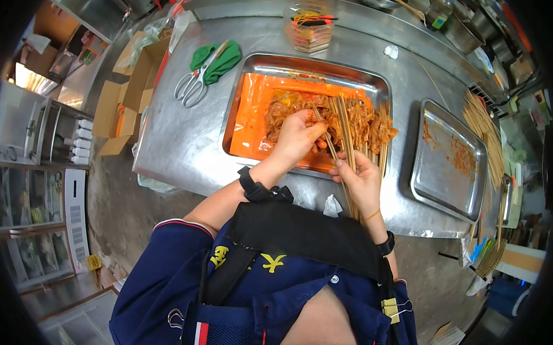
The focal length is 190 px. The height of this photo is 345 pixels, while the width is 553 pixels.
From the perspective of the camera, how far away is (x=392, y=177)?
1.365ft

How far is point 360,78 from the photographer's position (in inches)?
16.78

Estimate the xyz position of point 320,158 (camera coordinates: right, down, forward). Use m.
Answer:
(0.097, -0.030, 0.404)

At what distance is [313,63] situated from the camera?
1.371ft

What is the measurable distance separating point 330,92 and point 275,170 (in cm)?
27.3

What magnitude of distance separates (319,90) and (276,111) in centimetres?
12.3

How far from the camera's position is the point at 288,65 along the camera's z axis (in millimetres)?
431

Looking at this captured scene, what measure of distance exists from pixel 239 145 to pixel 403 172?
0.424 metres

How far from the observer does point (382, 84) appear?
0.394 metres

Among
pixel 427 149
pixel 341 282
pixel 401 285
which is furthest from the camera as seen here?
pixel 427 149

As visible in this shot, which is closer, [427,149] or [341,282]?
[341,282]

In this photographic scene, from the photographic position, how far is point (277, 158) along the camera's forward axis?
28.7 cm

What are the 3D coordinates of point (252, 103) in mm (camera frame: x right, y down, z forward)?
(-60, -171, 437)

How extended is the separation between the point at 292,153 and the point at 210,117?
11.10 inches

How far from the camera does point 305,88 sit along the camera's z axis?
0.423 meters

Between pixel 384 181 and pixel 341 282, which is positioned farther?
pixel 384 181

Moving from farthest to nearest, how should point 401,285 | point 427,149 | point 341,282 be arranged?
point 427,149 > point 401,285 > point 341,282

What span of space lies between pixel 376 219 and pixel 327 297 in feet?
0.582

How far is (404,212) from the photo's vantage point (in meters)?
0.393

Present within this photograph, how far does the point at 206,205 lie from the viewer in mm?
292

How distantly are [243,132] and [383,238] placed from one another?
377 millimetres

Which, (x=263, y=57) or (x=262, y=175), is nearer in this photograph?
(x=262, y=175)

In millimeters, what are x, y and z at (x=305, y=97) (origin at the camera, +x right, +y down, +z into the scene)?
(73, -185, 431)
